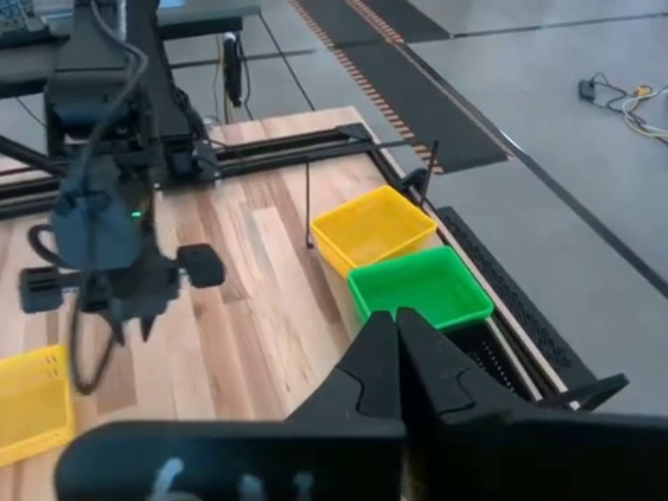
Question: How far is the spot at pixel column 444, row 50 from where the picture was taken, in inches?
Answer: 130.5 in

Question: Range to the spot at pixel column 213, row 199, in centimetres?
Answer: 83.0 cm

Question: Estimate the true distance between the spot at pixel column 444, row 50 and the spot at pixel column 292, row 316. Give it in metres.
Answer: 3.204 m

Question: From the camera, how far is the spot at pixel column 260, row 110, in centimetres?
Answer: 263.1 cm

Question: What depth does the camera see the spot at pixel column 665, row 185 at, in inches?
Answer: 92.2 in

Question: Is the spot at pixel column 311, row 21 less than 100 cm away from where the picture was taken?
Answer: Nope

